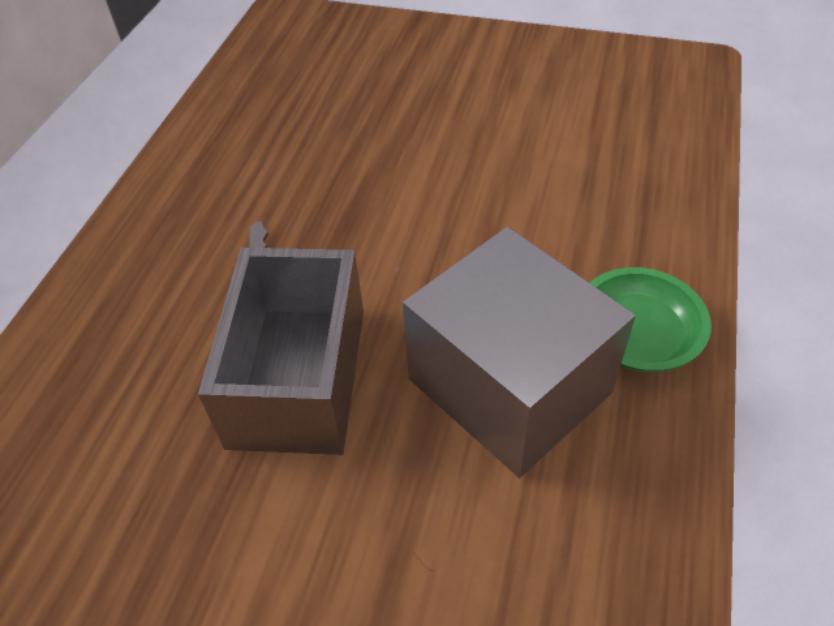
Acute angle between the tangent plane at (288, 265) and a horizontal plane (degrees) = 90
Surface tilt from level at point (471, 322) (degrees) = 0
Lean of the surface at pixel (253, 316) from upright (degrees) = 0
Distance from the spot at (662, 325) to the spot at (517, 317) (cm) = 9
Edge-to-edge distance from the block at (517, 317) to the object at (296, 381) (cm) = 2
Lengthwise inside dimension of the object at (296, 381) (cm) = 6
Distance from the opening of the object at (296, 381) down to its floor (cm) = 4
